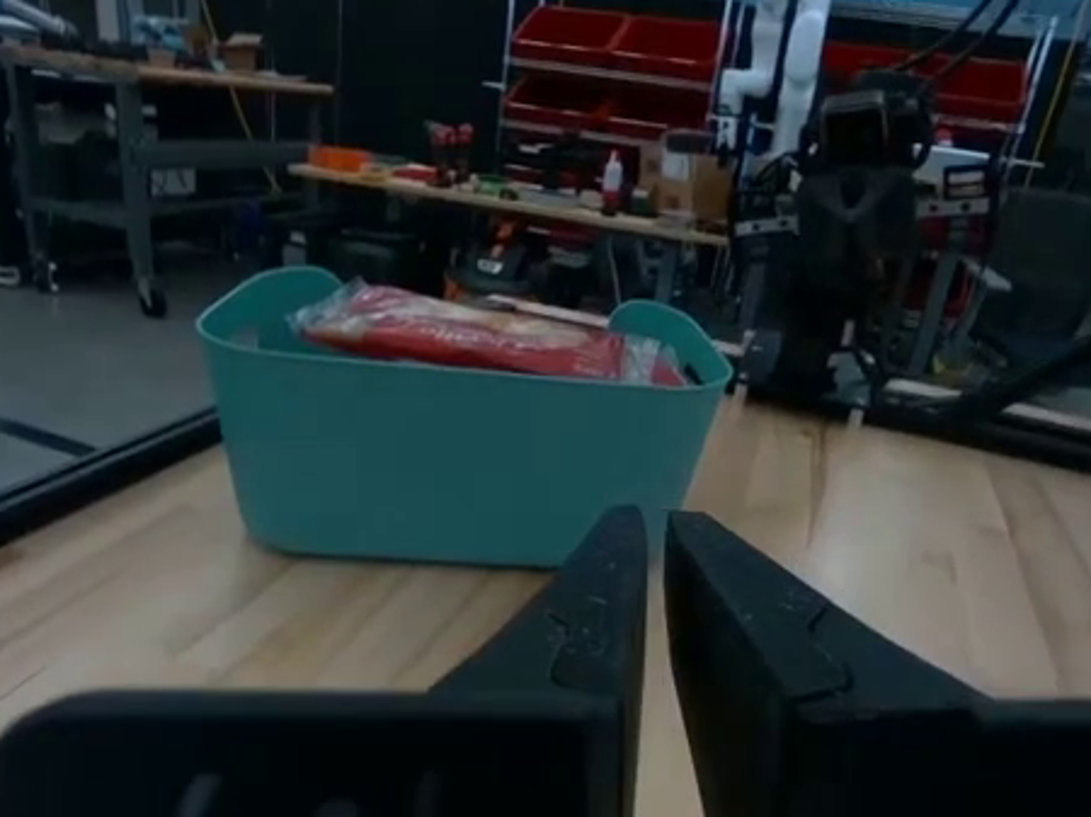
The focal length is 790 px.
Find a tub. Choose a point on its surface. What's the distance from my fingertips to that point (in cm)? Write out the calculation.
Where the fingertips would meet: at (667, 549), depth: about 11.0 cm
Tub: at (454, 442), depth: about 38.5 cm
Forward = object depth - fingertip depth = 38.5 - 11.0 = 27.5 cm
Right of the fingertips: about -7.9 cm
Down from the fingertips: about -0.4 cm
Straight-line distance = sqrt(forward^2 + right^2 + down^2) = sqrt(27.5^2 + (-7.9)^2 + (-0.4)^2) = 28.6 cm
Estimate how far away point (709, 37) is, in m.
3.51
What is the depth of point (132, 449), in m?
0.47
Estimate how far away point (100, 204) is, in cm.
328.1
